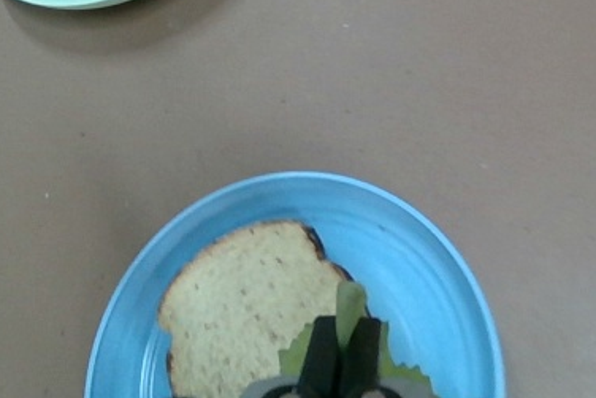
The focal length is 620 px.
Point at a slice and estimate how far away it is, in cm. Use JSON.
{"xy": [236, 306], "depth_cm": 29.6}
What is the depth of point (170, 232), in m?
0.310
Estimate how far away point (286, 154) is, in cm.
34.1
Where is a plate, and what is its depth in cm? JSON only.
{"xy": [438, 259], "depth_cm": 29.3}
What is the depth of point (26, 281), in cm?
33.6
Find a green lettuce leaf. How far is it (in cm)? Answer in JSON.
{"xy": [351, 300], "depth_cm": 16.1}
